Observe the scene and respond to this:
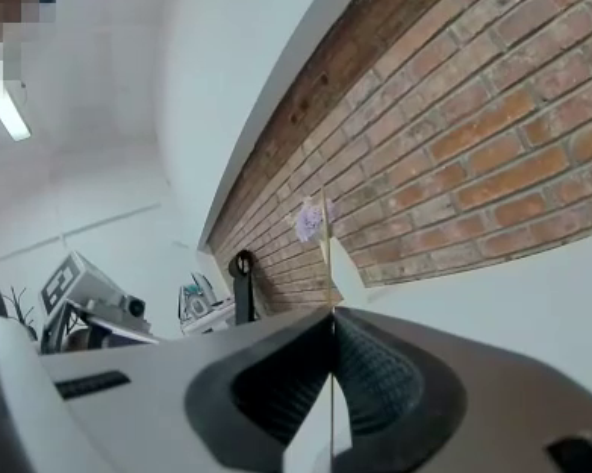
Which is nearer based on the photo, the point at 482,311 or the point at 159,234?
the point at 482,311

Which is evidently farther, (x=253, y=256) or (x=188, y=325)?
(x=188, y=325)

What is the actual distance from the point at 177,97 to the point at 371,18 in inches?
58.24

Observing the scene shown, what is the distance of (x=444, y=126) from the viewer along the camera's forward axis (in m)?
0.370

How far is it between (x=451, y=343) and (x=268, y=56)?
689mm

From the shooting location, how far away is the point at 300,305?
1257 millimetres

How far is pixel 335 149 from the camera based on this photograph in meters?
0.640

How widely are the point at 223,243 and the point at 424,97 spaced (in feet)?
6.560

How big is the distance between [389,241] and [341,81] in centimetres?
47.1

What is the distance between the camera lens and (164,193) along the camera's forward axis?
266.5cm

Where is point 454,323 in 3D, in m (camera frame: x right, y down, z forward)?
(0.276, 0.167, 0.346)

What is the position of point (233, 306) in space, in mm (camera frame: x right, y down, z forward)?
(-535, 608, 1972)

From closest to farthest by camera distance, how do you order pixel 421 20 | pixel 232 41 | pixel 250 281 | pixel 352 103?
pixel 421 20, pixel 352 103, pixel 232 41, pixel 250 281

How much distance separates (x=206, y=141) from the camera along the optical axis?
3.615ft

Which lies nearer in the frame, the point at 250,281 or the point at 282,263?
the point at 282,263

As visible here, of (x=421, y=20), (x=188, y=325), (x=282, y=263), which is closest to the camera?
(x=421, y=20)

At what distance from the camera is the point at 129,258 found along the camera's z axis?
236.1 centimetres

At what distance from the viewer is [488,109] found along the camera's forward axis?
0.288 metres

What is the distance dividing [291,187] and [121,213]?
8.381 ft

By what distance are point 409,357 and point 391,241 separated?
0.583 m

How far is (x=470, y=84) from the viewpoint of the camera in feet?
0.957

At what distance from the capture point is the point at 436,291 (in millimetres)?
474

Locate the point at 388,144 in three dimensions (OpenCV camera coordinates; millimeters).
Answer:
(223, -221, 495)
